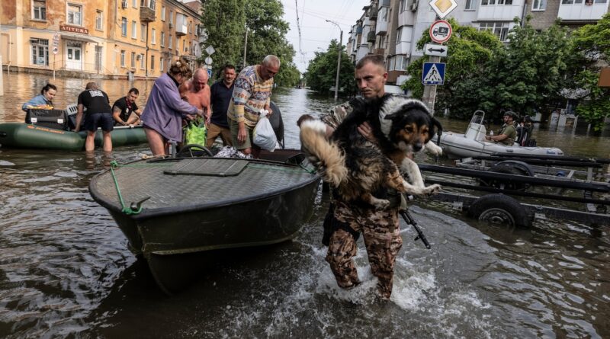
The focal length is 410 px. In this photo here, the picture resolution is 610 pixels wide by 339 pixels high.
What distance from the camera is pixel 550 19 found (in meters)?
33.3

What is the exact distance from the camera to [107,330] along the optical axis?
3.26 m

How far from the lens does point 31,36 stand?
1444 inches

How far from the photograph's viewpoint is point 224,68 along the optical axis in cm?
785

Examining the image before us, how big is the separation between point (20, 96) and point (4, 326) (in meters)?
19.0

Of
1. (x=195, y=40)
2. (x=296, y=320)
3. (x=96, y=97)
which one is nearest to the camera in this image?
(x=296, y=320)

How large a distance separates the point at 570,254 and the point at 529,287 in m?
1.54

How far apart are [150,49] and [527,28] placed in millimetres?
42806

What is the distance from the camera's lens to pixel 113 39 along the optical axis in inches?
1646

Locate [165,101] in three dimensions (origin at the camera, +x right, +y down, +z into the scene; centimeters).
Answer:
(-207, -101, 603)

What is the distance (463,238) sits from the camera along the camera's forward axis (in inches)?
232

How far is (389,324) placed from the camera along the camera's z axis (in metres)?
3.56

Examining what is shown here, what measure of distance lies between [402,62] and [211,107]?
3721 centimetres

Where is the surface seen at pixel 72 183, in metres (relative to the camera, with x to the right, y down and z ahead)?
(-4.03, 0.25, 7.04)

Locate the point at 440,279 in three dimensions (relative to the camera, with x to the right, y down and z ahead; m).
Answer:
(1.52, 1.23, 4.56)

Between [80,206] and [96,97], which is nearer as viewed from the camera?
[80,206]

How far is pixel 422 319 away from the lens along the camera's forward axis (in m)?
3.68

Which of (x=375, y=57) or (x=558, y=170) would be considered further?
(x=558, y=170)

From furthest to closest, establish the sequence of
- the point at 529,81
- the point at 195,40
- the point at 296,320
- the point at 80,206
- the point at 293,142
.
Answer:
the point at 195,40, the point at 529,81, the point at 293,142, the point at 80,206, the point at 296,320

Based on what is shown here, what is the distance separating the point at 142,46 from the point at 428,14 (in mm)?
33335

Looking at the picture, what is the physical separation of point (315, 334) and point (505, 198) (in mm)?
4464

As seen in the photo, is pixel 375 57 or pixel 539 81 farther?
pixel 539 81

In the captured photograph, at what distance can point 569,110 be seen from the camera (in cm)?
3275
